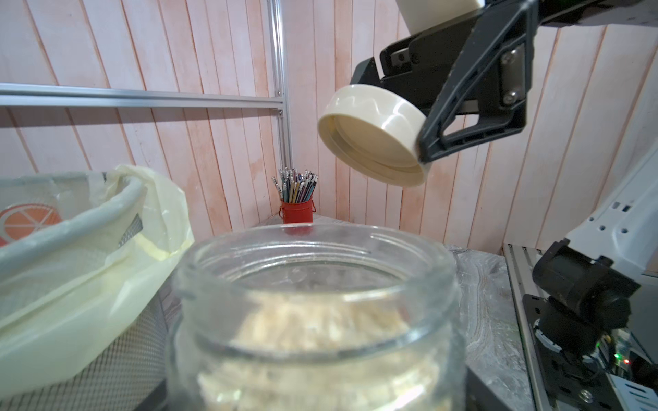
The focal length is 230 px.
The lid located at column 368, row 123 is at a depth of 13.2 centimeters.
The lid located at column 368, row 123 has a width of 6.4 centimeters.
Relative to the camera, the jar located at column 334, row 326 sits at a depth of 5.0 centimeters.
